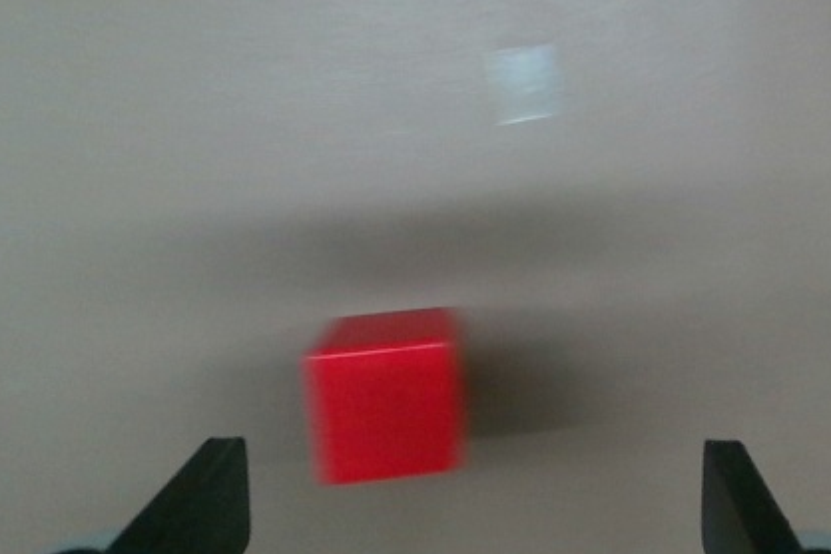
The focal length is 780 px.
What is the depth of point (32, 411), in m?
0.310
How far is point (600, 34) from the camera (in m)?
0.319
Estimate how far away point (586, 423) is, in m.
0.328
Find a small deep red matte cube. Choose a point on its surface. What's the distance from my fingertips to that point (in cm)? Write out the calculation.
Where the fingertips would meet: pixel (477, 458), depth ≈ 16.4 cm
Small deep red matte cube: pixel (381, 375), depth ≈ 27.2 cm
Forward = object depth - fingertip depth = 27.2 - 16.4 = 10.8 cm
Right of the fingertips ≈ -4.1 cm
Down from the fingertips ≈ 1.2 cm
Straight-line distance = √(forward² + right² + down²) = √(10.8² + (-4.1)² + 1.2²) = 11.6 cm
